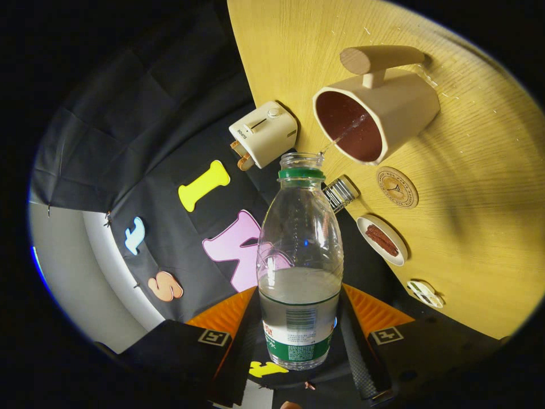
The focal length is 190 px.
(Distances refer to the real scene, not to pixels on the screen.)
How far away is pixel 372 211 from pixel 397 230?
0.10 meters

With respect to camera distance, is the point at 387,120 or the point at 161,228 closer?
the point at 387,120

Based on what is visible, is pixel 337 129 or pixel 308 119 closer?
pixel 337 129

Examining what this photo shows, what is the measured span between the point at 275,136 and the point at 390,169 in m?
0.31

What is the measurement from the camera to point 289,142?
0.54 metres

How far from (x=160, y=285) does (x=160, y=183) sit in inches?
27.27

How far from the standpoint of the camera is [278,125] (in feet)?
1.49

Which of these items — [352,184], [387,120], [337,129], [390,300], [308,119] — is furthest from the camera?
[390,300]

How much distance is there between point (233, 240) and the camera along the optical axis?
802mm

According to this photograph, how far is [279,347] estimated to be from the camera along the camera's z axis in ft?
0.34

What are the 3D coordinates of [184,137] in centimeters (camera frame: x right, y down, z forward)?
(-53.0, -44.5, 94.6)

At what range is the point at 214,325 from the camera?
8.2 centimetres

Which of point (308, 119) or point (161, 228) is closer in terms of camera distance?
point (308, 119)

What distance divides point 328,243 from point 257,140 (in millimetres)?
418

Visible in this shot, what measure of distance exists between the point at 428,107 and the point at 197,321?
263 millimetres

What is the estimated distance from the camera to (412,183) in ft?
0.81

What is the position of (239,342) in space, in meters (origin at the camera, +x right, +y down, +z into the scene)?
(-0.021, 0.079, 0.068)

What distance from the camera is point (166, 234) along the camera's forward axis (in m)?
0.91

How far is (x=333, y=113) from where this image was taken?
0.16m

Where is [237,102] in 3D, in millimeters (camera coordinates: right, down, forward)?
(-227, -658, 897)

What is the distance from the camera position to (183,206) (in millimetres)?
900

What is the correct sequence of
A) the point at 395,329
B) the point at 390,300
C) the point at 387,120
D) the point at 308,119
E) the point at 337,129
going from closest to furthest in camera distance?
the point at 395,329 < the point at 387,120 < the point at 337,129 < the point at 308,119 < the point at 390,300

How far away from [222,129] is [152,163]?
50.7 cm
